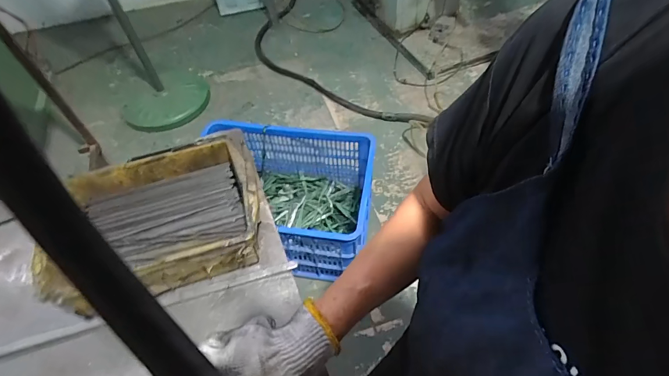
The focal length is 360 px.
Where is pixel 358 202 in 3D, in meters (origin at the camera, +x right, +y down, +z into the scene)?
(0.086, 0.052, 1.335)

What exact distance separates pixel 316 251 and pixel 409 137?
0.673 m

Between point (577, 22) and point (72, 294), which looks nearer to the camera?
point (577, 22)

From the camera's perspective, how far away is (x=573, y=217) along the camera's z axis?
0.668 feet

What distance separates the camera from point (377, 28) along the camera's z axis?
191.2 cm

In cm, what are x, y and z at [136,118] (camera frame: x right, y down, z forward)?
(-88.4, -31.0, 162.8)

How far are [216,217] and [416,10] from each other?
5.225ft

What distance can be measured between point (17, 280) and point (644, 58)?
2.197ft

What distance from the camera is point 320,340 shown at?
0.336 meters

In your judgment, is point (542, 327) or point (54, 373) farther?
point (54, 373)

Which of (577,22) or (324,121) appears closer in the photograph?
(577,22)

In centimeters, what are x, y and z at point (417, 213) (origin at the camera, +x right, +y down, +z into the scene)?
(9.0, 2.7, 39.5)

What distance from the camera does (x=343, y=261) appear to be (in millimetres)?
1091

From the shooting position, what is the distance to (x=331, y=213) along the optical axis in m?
1.252

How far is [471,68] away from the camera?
1.698 metres

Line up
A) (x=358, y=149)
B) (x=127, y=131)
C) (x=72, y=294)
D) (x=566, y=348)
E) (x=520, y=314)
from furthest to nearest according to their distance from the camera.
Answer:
(x=127, y=131), (x=358, y=149), (x=72, y=294), (x=520, y=314), (x=566, y=348)

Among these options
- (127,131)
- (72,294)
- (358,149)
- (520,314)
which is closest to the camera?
(520,314)

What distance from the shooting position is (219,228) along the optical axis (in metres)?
0.509

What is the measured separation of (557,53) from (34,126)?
2198mm

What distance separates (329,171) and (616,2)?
3.752ft

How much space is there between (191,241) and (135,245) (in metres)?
0.074

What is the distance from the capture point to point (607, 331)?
19.2 centimetres

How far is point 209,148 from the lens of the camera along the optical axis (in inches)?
20.40
